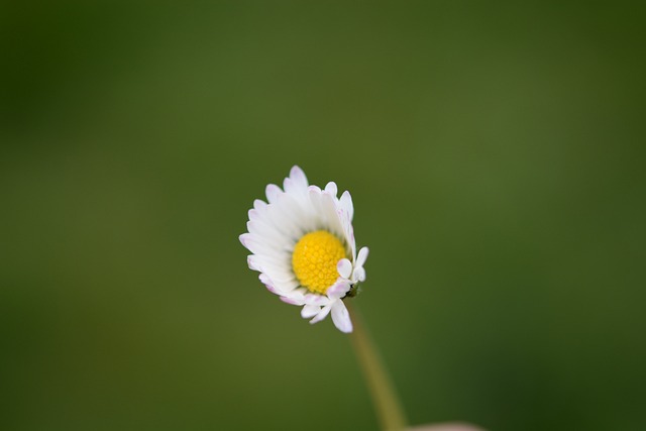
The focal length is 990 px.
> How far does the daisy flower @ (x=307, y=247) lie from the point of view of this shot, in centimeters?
11.1 centimeters or so.
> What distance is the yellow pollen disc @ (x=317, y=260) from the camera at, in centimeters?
It's roughly 10.9 centimeters from the lens.
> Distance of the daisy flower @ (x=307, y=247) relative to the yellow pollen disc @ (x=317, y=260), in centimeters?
Roughly 0.2 centimeters.
